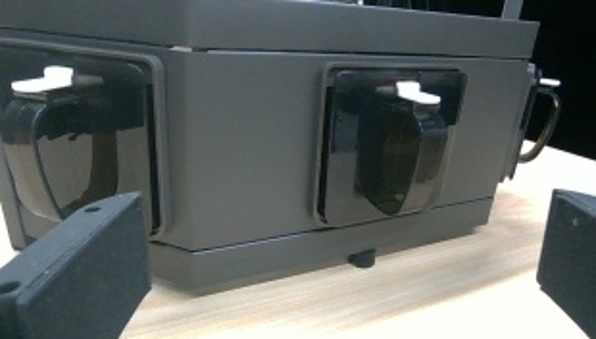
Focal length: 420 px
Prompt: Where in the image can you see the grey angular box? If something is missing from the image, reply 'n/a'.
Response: <248, 135>

